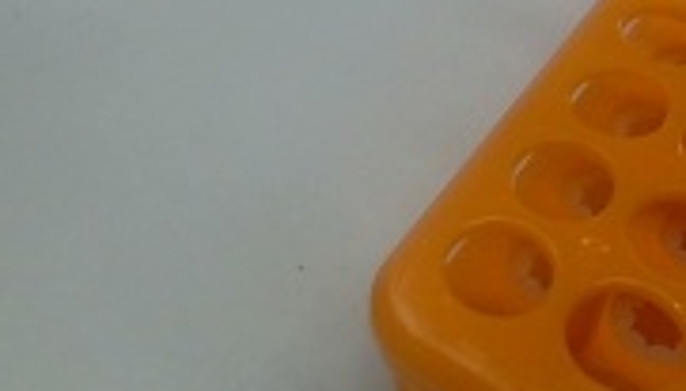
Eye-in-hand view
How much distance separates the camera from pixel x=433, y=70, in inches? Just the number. 9.5
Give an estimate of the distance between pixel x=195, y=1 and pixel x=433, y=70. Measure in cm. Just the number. 9.0
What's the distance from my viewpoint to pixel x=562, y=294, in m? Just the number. 0.138
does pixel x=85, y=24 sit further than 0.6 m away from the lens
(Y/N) N.
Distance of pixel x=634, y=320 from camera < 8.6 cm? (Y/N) N.
